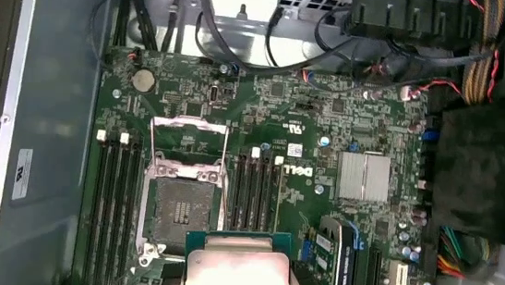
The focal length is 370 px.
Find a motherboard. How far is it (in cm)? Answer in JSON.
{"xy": [202, 145], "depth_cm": 33.4}
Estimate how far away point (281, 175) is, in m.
0.329
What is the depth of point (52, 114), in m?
0.248
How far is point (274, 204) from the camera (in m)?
0.330
